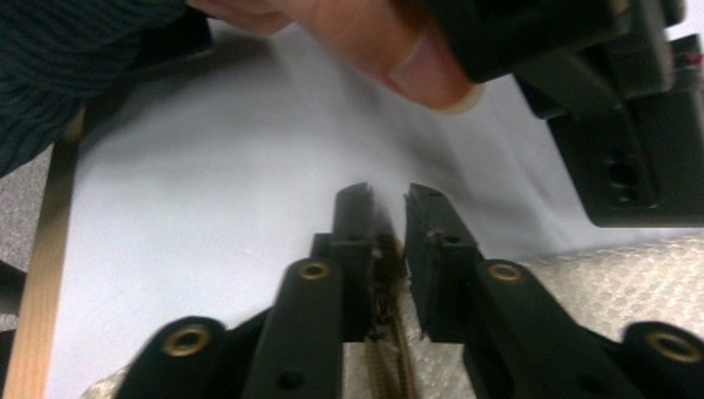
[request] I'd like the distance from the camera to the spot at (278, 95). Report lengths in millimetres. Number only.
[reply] 143
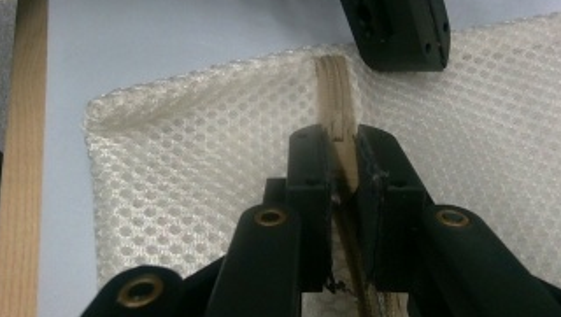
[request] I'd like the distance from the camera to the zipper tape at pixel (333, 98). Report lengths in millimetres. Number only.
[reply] 110
